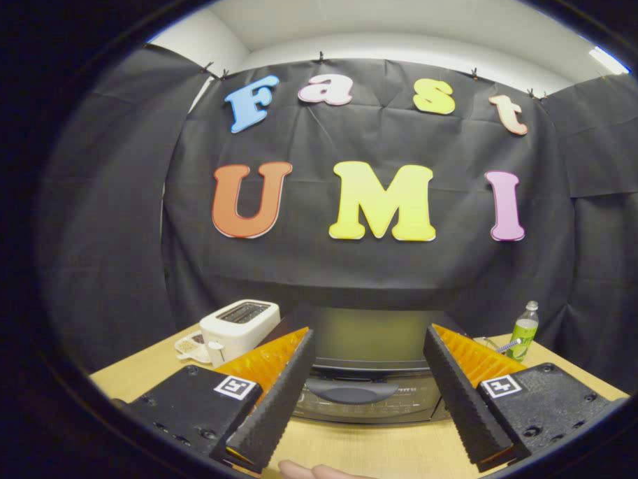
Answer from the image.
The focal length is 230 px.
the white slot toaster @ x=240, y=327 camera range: 0.396 m
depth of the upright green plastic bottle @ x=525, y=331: 0.287 m
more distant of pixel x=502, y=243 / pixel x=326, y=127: pixel x=326, y=127
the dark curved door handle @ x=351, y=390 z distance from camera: 0.202 m
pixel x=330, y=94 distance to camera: 0.761 m
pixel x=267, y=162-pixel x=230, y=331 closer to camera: pixel x=230, y=331
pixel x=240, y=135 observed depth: 0.787 m
